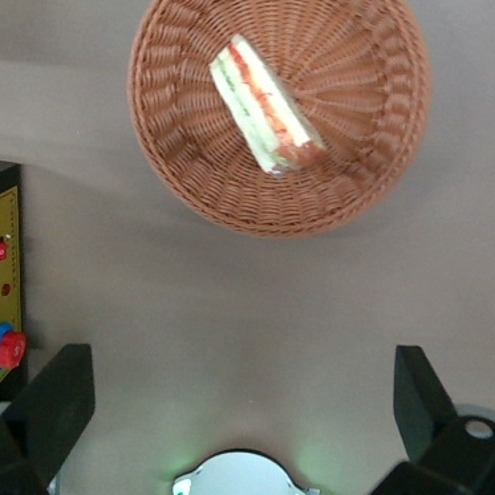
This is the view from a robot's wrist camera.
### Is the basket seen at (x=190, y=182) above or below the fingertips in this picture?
above

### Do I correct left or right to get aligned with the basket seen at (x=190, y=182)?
left

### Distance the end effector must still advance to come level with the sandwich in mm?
about 318 mm

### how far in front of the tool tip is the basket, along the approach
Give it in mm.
about 385 mm

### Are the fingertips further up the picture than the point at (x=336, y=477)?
yes

